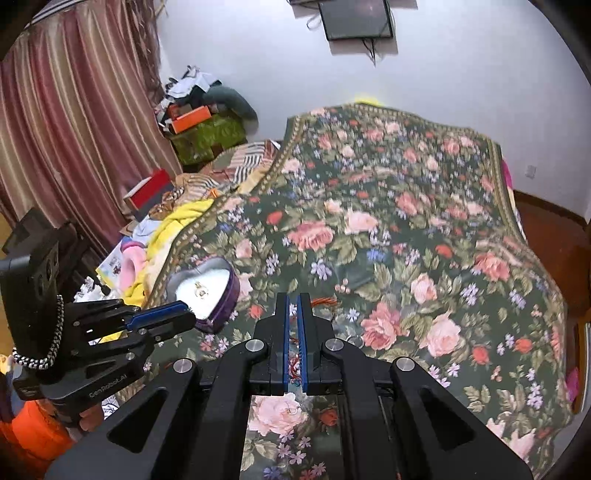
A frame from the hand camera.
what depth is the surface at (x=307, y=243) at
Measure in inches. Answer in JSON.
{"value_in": 12.0}

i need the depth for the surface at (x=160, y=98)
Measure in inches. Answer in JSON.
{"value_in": 59.8}

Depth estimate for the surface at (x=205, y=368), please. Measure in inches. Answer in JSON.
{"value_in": 2.8}

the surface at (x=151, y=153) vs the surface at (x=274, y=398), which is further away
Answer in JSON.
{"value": "surface at (x=151, y=153)"}

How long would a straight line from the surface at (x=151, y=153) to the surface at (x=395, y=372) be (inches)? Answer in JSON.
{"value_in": 77.4}

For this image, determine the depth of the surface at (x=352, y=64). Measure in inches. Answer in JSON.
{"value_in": 40.3}

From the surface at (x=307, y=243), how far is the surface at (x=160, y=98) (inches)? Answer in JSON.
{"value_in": 84.5}

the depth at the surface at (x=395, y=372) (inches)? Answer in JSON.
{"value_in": 2.5}

